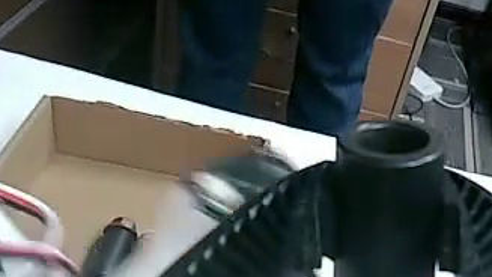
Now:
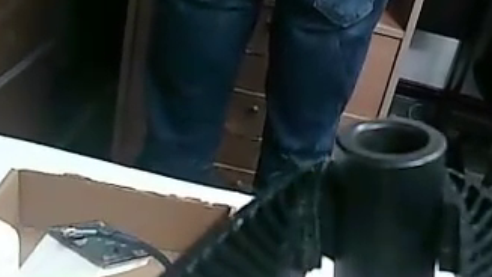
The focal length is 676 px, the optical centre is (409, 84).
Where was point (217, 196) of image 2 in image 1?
[251, 126]
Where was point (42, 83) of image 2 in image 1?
out of view
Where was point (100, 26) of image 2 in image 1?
out of view
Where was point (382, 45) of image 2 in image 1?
out of view
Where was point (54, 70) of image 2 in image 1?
out of view
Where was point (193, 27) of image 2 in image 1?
out of view
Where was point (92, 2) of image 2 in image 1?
out of view
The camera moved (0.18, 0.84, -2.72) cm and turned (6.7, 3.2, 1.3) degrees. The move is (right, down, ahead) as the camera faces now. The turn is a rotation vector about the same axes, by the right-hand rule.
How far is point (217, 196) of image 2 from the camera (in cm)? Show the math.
Match in image 1: (251, 126)
Lens distortion: small
With the camera's turn undone = (251, 126) rotated by (-6.7, -3.2, -1.3) degrees = (210, 212)
Parallax in y = 212 - 196 = 16 px
Pixels from centre = 212 - 84 = 128 px
Depth = (focal length * move down - pixels from centre * move ahead) / parallax = (676 * 0.84 - 128 * (-2.72)) / 16 = (567.84 - (-348.16)) / 16 = 916 / 16 = 57.2 cm
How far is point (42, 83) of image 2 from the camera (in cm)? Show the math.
Match in image 1: out of view, so can't triangulate
Estimated depth ≈ 161.7 cm
